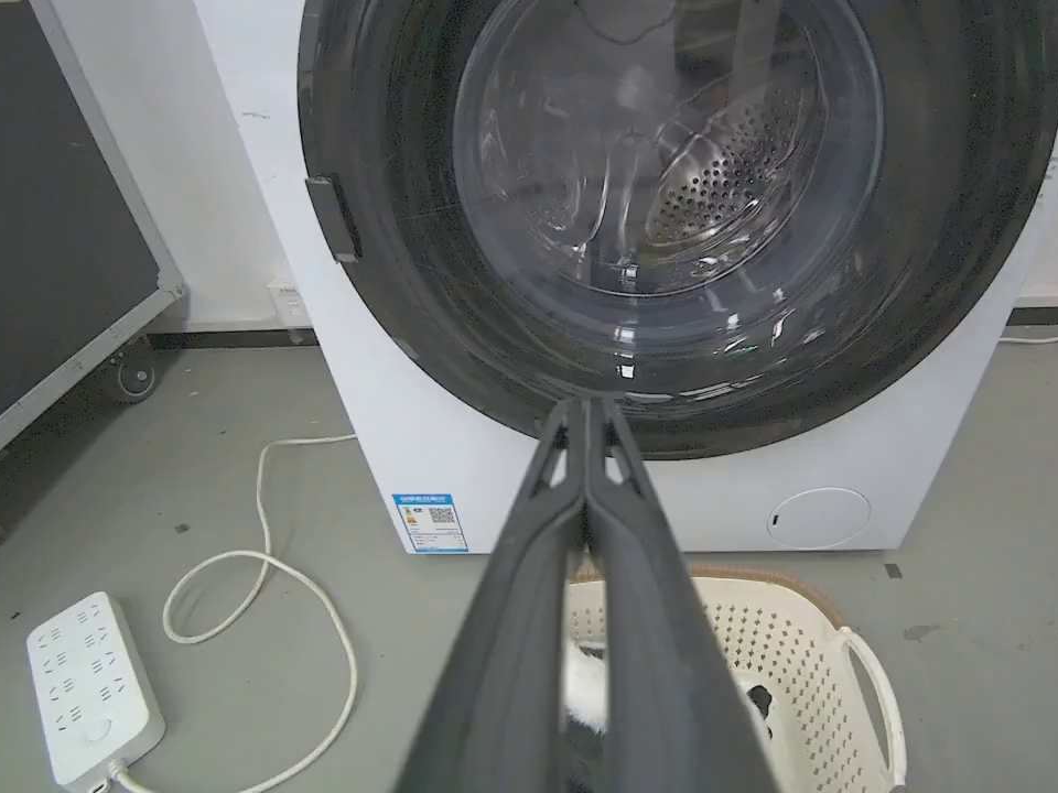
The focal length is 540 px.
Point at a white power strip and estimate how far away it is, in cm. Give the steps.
Position in the image: (103, 723)
Edge pixels: (41, 715), (144, 674)
Apparent span = √((144 − 41)² + (715 − 674)²) = 111 px
Physical span ≈ 11.1 cm
Depth = focal length × physical span ÷ apparent span = 540 × 11.1 ÷ 111 = 54.0 cm
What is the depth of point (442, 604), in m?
0.643
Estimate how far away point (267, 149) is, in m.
0.380
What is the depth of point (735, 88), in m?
0.387
